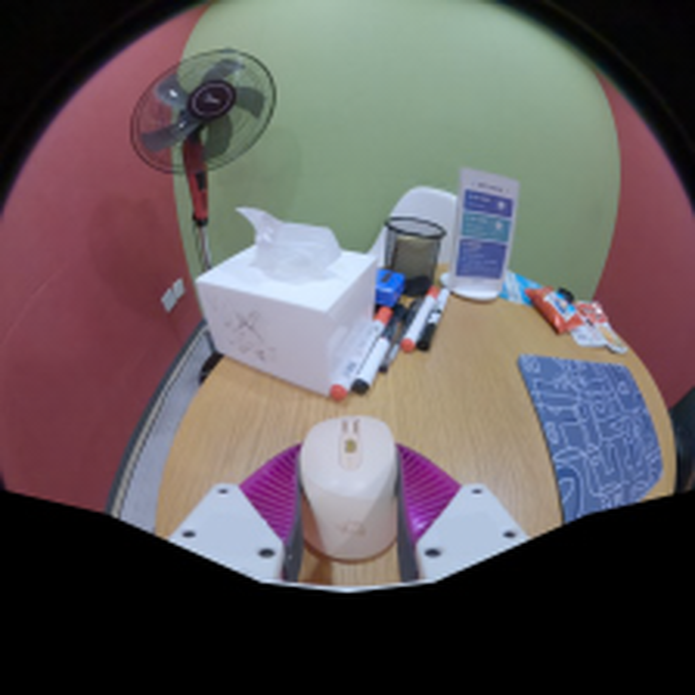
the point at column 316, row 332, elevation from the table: 7 cm
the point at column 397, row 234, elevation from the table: 9 cm
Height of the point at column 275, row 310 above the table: 8 cm
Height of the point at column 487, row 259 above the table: 7 cm
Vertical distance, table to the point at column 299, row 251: 12 cm
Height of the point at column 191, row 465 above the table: 0 cm
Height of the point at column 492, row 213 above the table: 14 cm
